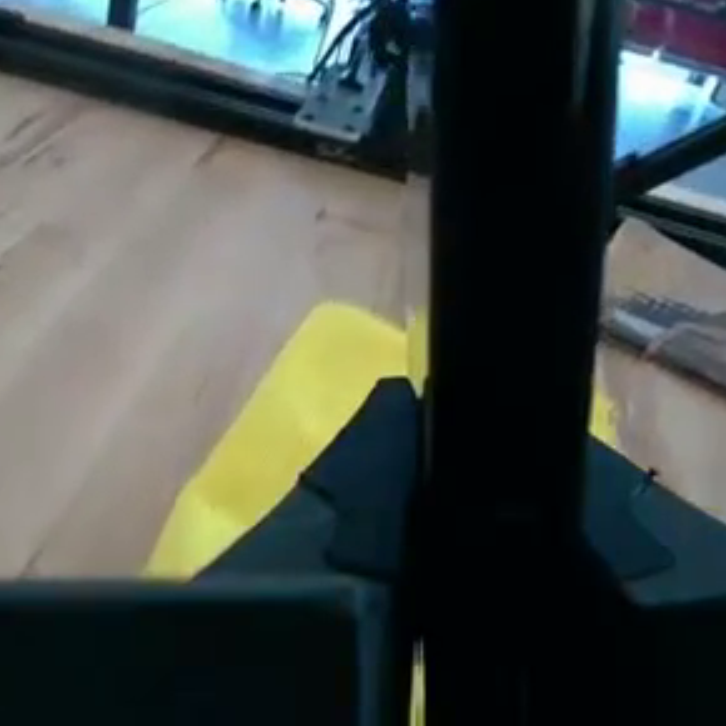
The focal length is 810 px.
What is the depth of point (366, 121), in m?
0.619
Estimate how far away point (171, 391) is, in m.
0.341
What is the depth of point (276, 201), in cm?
52.3
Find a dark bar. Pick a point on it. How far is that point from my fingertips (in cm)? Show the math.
Where the fingertips would meet: pixel (456, 424), depth: about 11.0 cm
Dark bar: pixel (529, 28), depth: about 5.0 cm
Ahead = object depth - fingertip depth = 5.0 - 11.0 = -6.0 cm
Right of the fingertips: about -0.1 cm
Down from the fingertips: about -3.5 cm
Straight-line distance = sqrt(ahead^2 + right^2 + down^2) = sqrt((-6.0)^2 + (-0.1)^2 + (-3.5)^2) = 6.9 cm
